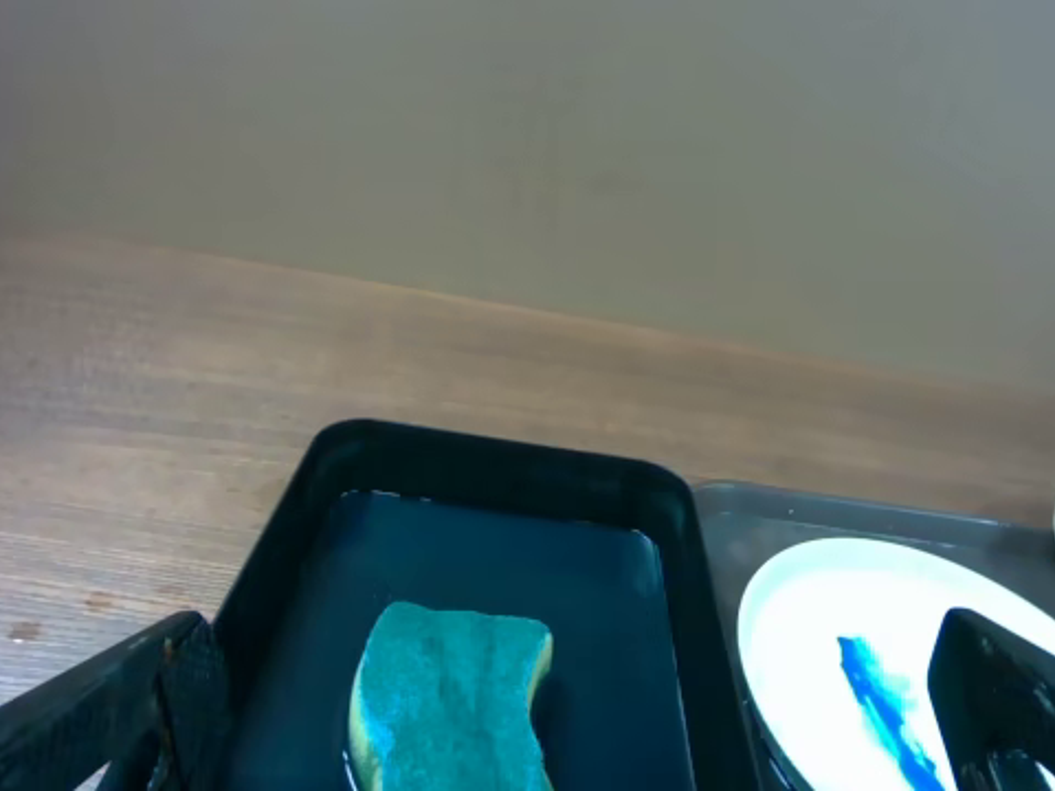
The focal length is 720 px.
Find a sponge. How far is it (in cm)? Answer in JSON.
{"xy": [449, 693], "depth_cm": 24.1}
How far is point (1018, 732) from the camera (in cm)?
7.6
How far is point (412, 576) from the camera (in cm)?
32.2
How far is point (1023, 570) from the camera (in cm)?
41.5
